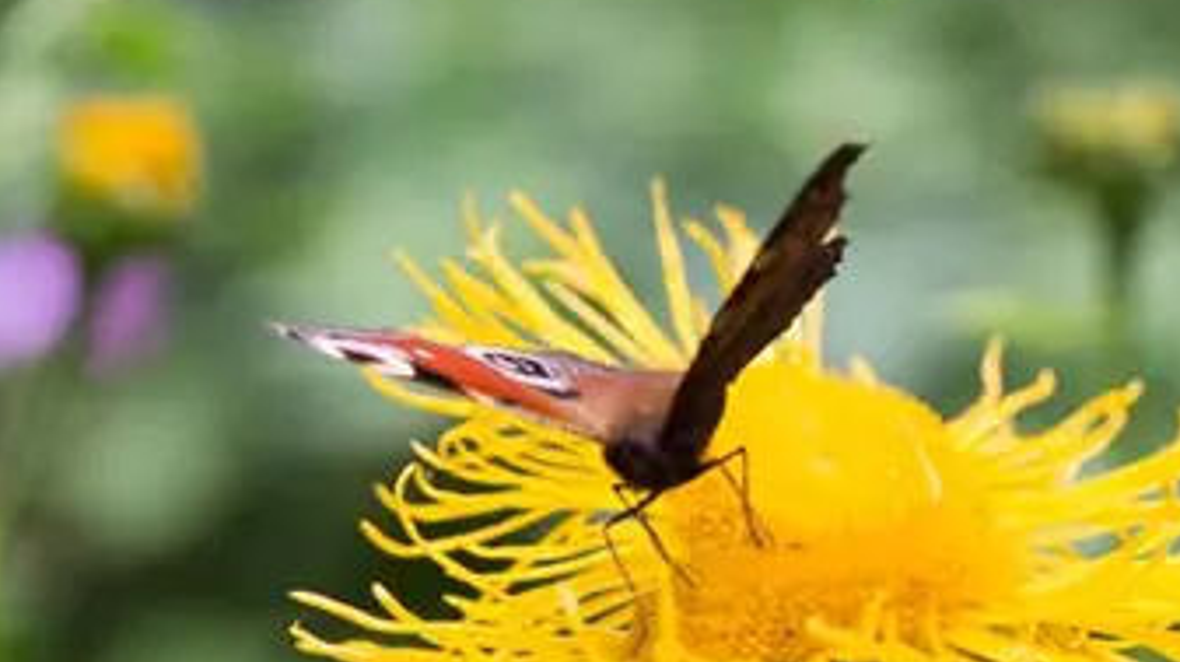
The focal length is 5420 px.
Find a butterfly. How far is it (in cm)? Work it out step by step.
Position in the image: (625, 397)
Opposite edges: (274, 327), (835, 271)
Span in the image = √((835 - 274)² + (327 - 271)²) = 564 px
Real span ≈ 4.1 cm
Distance from the camera = focal length · real span / span in the image = 5420 · 4.1 / 564 = 39.4 cm
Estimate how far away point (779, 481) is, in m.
0.412
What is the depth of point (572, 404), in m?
0.394
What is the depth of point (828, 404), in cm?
42.1
